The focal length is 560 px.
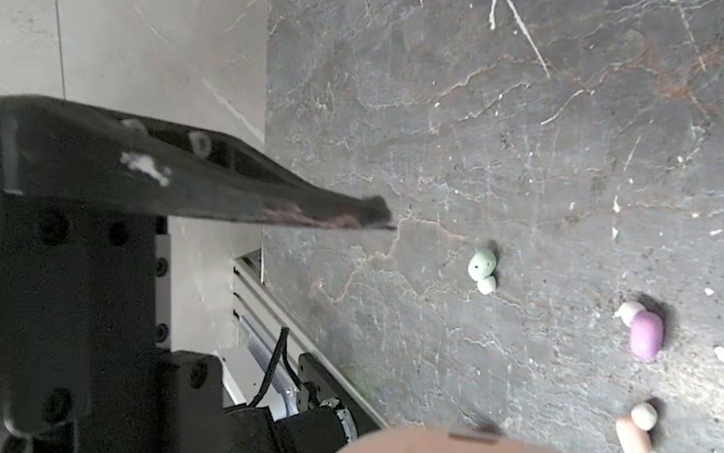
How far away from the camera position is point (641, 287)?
0.855 feet

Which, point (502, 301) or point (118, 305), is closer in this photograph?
point (118, 305)

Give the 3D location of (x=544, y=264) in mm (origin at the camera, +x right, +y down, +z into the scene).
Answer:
(109, 21, 316)

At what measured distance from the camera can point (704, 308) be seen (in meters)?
0.233

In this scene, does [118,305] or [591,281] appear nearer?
[118,305]

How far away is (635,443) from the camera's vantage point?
0.255 metres

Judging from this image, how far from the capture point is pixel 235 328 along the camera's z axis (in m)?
0.807

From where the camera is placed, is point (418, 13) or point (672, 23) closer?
point (672, 23)

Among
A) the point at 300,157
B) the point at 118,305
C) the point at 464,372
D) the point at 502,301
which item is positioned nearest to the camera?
the point at 118,305

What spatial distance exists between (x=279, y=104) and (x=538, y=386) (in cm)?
40.7

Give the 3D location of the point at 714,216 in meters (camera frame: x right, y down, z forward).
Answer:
(0.158, -0.004, 0.227)

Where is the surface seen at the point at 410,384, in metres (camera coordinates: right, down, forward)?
(0.041, 0.122, 0.449)

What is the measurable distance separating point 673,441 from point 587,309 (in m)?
0.077

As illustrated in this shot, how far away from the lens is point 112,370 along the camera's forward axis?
15.9 centimetres

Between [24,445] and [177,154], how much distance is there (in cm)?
7.8

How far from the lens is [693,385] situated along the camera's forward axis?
0.782 ft

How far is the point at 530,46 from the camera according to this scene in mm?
314

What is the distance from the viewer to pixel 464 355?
38.7 centimetres

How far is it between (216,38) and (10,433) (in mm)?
608

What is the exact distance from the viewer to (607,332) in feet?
0.918

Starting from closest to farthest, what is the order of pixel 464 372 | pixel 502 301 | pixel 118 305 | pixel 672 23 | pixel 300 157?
pixel 118 305
pixel 672 23
pixel 502 301
pixel 464 372
pixel 300 157

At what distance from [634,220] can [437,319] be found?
18.2 centimetres

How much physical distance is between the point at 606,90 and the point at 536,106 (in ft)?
0.157
